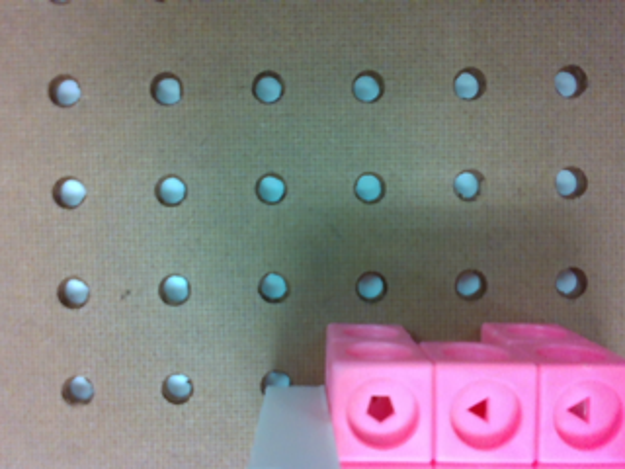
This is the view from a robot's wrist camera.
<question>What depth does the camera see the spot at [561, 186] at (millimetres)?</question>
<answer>It's roughly 155 millimetres from the lens.</answer>
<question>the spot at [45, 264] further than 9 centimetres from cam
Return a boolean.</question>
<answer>true</answer>
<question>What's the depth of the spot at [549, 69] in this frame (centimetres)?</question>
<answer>That's 15.1 centimetres.</answer>
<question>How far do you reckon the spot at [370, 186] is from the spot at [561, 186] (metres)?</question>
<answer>Around 0.049 metres, point to point.</answer>
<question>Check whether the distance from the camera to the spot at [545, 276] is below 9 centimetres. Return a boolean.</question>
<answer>false</answer>
